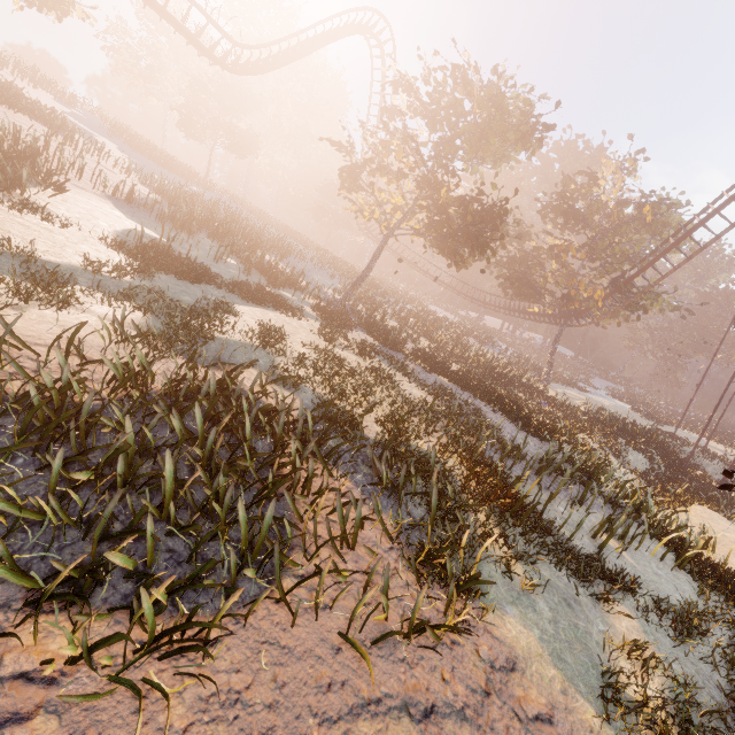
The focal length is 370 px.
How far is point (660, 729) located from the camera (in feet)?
15.5

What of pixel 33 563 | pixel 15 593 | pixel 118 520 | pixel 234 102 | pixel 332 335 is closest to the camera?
pixel 15 593

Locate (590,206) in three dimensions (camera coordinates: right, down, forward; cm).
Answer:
(1866, -1348, 3070)

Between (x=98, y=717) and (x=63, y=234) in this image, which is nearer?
(x=98, y=717)

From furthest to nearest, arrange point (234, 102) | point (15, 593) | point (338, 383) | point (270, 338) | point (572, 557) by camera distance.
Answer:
point (234, 102) → point (270, 338) → point (338, 383) → point (572, 557) → point (15, 593)

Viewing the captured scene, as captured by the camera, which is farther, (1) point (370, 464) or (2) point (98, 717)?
(1) point (370, 464)

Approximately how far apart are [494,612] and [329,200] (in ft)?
190

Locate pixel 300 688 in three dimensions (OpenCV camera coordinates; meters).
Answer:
(-0.60, 2.89, 3.31)

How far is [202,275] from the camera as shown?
47.1 ft

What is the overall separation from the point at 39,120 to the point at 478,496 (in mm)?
29566

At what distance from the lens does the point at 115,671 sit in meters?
2.84

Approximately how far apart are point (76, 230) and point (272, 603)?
13.6m

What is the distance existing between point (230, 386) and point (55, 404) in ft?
8.56

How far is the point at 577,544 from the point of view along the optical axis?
305 inches

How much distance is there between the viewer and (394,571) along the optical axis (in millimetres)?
5176

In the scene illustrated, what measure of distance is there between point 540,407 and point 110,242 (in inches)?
1006

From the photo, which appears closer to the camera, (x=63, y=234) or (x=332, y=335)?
(x=63, y=234)

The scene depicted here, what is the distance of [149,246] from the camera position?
14.6 m

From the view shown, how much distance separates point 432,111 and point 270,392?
59.1 ft

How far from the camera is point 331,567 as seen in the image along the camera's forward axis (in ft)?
15.5

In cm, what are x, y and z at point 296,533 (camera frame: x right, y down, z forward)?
(-96, 226, 500)

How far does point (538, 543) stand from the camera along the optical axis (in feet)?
24.3

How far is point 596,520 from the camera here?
1020 cm
